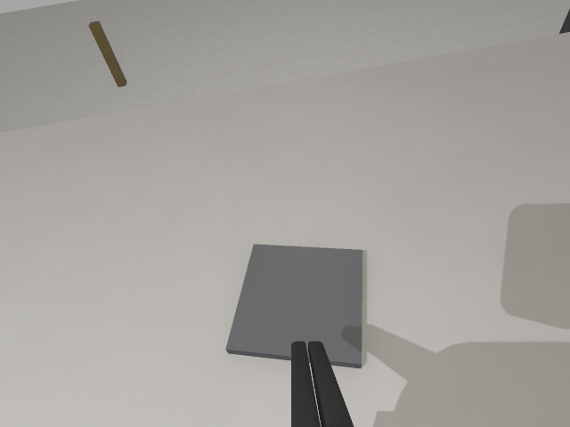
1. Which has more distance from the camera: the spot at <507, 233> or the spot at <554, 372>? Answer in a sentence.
My answer is the spot at <507, 233>.
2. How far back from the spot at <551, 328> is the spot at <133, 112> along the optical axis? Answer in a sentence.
The spot at <133, 112> is 7.5 in farther back.
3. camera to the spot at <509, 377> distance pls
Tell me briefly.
Close to 6.2 in.
